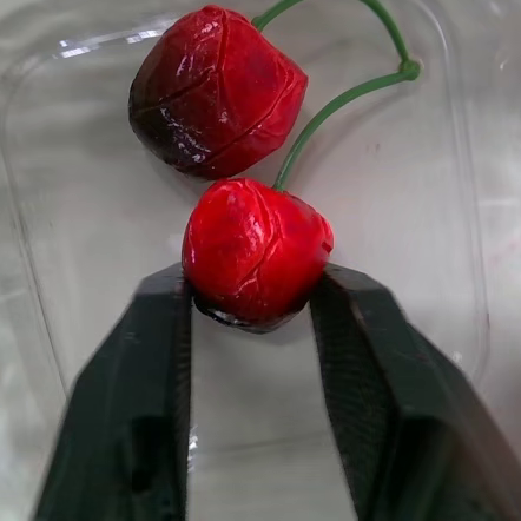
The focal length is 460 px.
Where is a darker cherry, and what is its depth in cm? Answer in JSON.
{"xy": [215, 90], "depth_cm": 8.4}
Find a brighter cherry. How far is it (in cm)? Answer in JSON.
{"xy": [258, 248], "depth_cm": 8.3}
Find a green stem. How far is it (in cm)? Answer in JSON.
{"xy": [341, 99], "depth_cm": 10.3}
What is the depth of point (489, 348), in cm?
10.9
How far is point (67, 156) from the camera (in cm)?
10.9
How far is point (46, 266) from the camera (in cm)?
11.2
